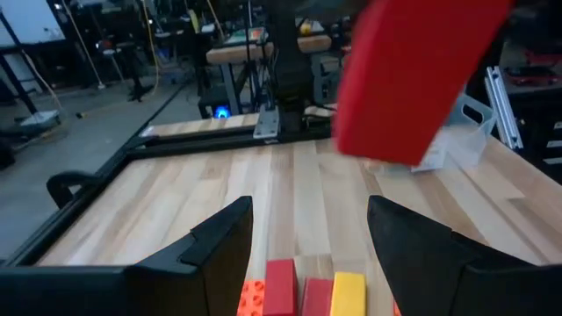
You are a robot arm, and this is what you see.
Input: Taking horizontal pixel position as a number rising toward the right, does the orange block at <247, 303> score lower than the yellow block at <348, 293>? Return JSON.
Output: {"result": "yes"}
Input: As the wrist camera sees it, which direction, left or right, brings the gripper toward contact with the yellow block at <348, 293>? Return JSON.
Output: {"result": "right"}
